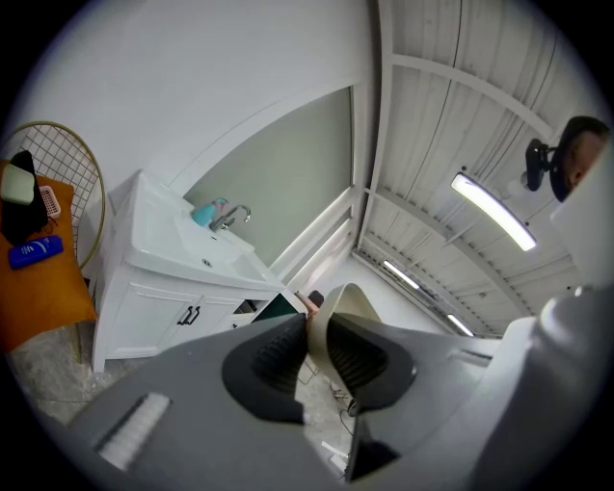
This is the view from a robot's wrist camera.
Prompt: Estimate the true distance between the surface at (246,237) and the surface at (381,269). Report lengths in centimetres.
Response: Around 446.8 cm.

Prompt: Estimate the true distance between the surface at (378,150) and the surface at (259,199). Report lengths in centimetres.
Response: Around 158.8 cm.

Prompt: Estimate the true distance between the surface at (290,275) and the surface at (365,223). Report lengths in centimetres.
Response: Around 207.7 cm.

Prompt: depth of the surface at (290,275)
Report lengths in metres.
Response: 2.716 m from the camera.

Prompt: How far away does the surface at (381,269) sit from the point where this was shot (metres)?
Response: About 4.497 m.

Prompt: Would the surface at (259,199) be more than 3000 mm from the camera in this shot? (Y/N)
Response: N

